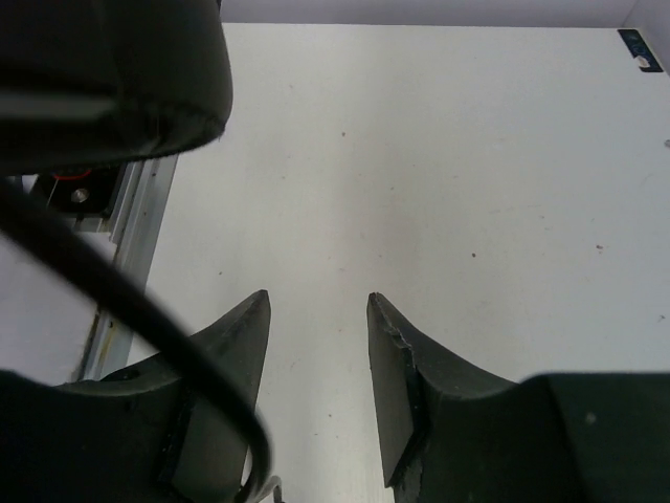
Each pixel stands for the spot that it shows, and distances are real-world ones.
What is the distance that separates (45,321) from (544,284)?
20.04 inches

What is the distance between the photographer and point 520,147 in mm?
532

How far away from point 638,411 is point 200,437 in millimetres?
70

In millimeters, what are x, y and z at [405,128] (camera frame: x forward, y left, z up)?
(545, -94, 172)

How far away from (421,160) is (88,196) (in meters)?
0.401

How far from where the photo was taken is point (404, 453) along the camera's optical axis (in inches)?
3.55

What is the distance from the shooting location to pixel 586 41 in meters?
0.655

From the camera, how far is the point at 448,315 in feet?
1.348

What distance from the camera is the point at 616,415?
0.109 feet

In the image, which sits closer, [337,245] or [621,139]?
[337,245]

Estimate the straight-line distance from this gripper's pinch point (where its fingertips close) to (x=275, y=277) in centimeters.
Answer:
28.6

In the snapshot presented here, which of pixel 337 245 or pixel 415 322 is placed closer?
pixel 415 322

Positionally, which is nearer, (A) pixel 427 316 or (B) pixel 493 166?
(A) pixel 427 316

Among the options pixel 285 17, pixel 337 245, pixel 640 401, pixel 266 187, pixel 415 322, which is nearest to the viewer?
pixel 640 401

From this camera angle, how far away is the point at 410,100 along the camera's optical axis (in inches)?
22.61

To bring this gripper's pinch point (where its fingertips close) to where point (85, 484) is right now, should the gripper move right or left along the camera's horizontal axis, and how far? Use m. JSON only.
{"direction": "left", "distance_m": 0.022}

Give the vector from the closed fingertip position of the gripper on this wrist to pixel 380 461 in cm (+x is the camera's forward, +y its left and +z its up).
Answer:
(19.4, -4.4, -15.5)

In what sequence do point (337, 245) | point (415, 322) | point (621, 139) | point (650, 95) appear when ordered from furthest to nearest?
point (650, 95)
point (621, 139)
point (337, 245)
point (415, 322)

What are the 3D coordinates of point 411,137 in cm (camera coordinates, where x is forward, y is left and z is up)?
(53.7, -10.0, 15.7)

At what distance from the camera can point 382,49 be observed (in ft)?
2.076

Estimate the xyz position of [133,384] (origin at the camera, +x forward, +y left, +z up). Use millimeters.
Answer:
(66, 33, -20)

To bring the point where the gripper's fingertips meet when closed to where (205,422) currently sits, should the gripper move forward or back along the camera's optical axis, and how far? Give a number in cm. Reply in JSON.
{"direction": "back", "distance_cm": 6.8}

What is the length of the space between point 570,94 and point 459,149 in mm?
212

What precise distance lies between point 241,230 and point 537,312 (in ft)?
1.069

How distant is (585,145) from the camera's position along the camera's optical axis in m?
0.536

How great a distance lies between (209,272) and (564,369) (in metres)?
0.364

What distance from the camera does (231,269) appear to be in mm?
433
